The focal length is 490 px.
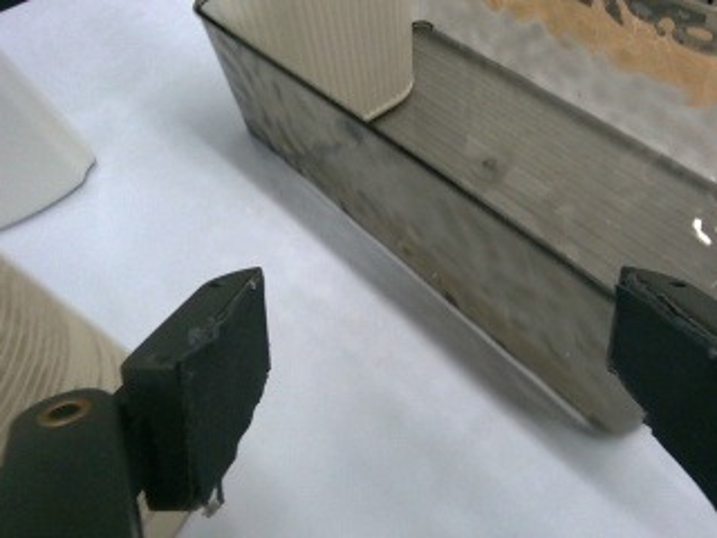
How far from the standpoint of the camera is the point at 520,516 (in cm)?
17.0

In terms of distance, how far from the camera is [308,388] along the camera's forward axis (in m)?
0.206

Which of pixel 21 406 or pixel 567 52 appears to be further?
pixel 567 52

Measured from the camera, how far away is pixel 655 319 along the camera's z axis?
0.079 metres

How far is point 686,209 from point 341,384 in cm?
18.8

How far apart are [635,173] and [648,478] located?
15.2cm

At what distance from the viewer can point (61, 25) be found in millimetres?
385

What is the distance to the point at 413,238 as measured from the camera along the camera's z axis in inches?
7.89

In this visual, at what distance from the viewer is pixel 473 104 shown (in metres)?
0.286

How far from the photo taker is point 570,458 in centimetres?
17.7

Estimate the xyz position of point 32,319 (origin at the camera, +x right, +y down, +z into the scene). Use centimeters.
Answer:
(-7.2, 1.1, 11.4)

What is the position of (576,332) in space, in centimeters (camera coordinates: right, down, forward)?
(6.8, 2.0, 14.6)

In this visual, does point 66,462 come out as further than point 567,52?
No

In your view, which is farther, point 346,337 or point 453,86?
point 453,86

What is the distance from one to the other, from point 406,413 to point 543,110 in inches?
7.58

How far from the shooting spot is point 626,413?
15.7 centimetres

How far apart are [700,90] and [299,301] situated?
8.39 inches

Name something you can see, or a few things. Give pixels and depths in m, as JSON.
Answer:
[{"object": "green bottle", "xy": [3, 359], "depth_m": 0.103}, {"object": "bin", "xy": [552, 225], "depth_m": 0.233}]
